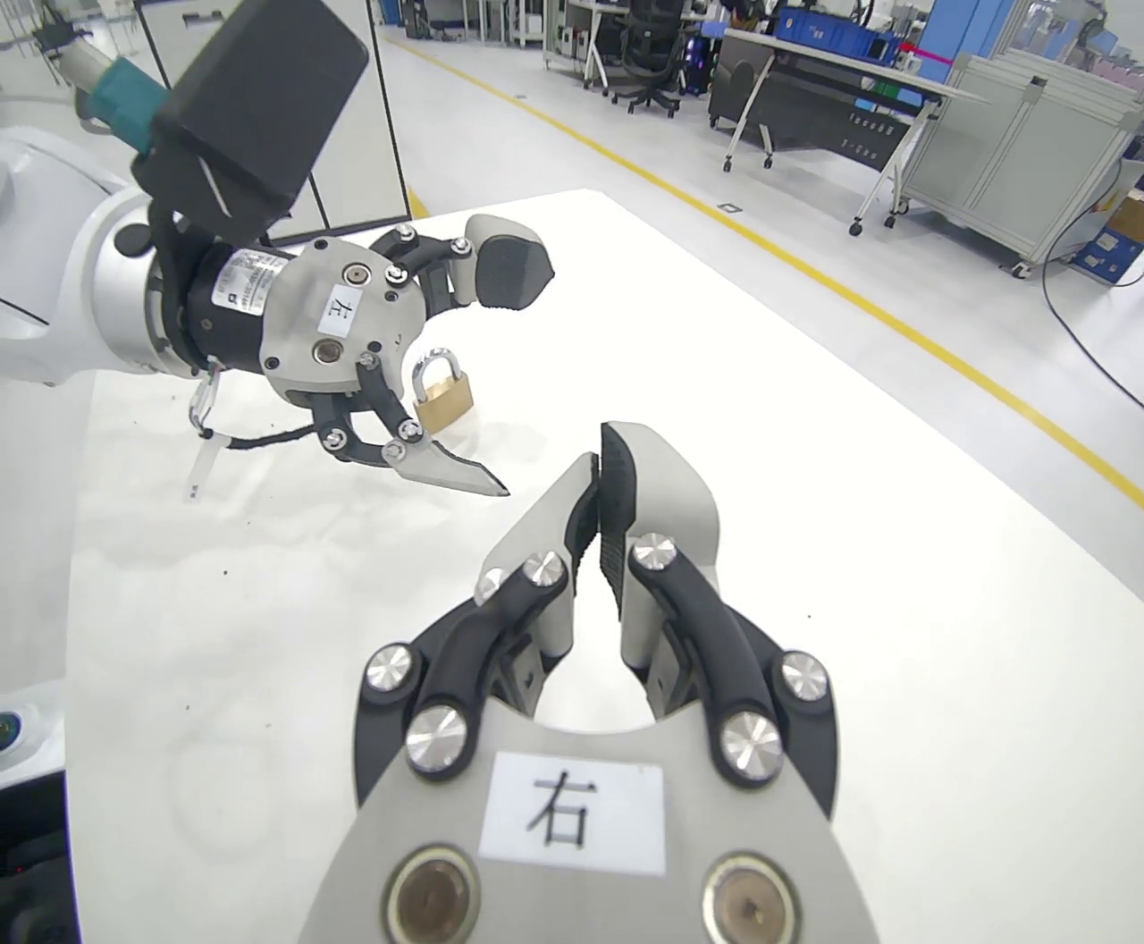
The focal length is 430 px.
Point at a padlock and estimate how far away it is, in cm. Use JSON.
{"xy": [447, 401], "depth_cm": 31.0}
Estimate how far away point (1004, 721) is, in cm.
20.7
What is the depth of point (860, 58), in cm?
206.6
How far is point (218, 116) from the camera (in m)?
0.094
